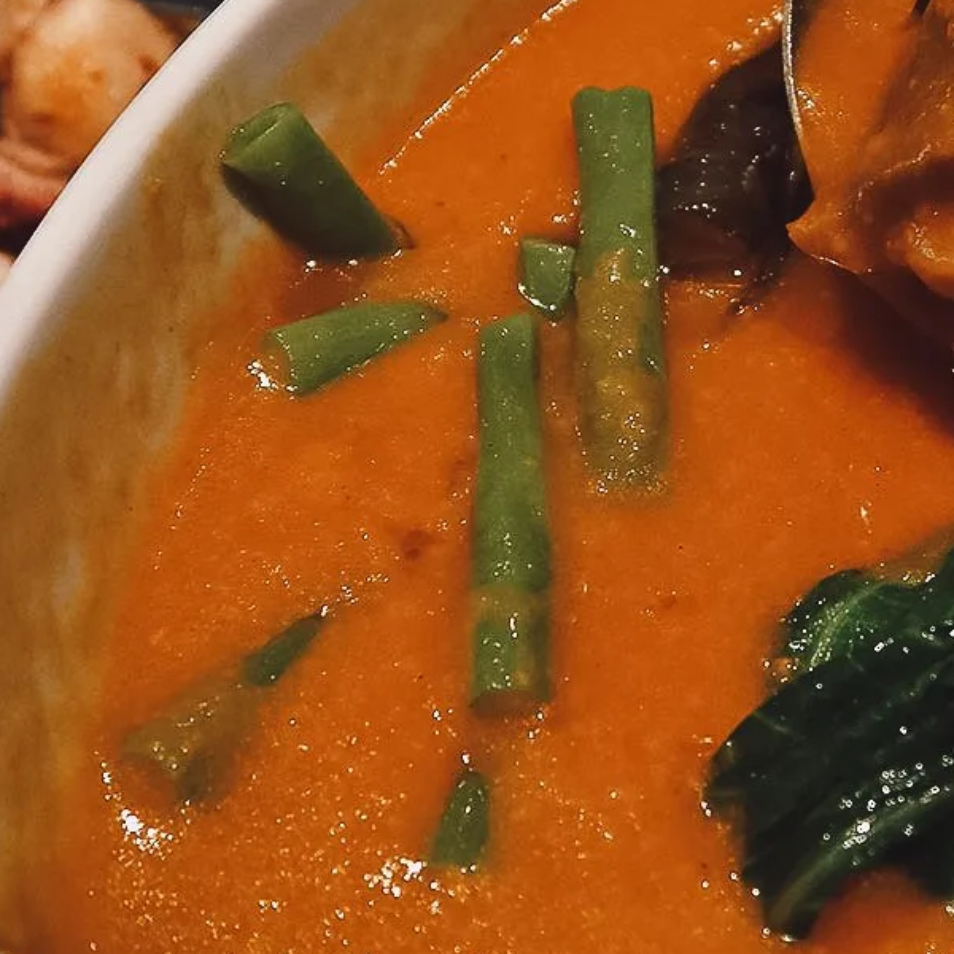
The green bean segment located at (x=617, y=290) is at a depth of 0.269 metres.
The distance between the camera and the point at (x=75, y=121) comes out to 0.330 metres.
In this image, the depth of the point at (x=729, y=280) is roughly 0.279 metres.
